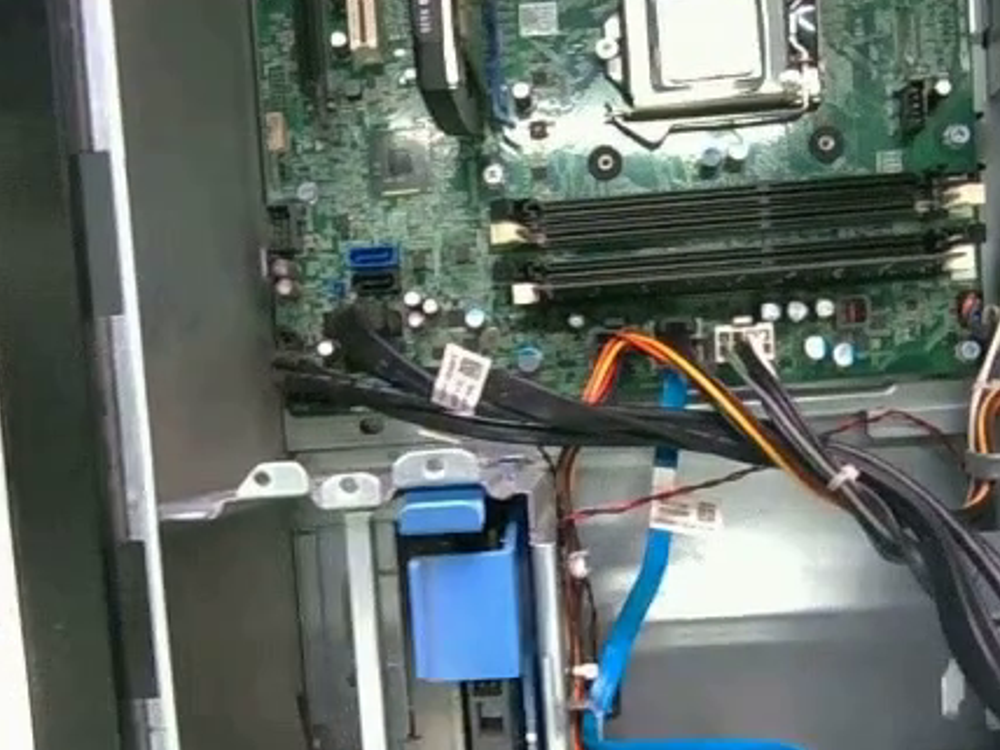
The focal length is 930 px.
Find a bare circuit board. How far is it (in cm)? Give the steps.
Pixel: (561, 115)
Opposite edges: (265, 141), (975, 141)
Span in the image = 975 − 265 = 710 px
Actual span ≈ 24.3 cm
Distance = focal length × actual span / span in the image = 930 × 24.3 / 710 = 31.8 cm
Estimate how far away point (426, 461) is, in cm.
18.9
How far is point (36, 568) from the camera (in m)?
0.179
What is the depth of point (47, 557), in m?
0.179
